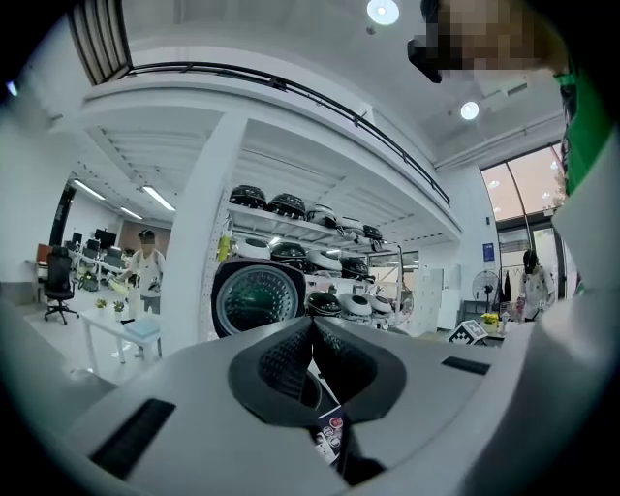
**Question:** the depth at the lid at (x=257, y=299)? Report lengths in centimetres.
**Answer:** 39.4

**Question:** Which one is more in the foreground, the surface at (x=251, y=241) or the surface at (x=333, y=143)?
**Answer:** surface at (x=251, y=241)

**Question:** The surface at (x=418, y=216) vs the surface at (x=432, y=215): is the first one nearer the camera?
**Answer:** nope

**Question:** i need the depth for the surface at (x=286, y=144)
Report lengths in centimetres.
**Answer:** 128.5

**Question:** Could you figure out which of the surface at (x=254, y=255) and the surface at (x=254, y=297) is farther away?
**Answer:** surface at (x=254, y=255)

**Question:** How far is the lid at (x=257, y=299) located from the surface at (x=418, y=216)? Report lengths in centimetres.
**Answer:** 357.3

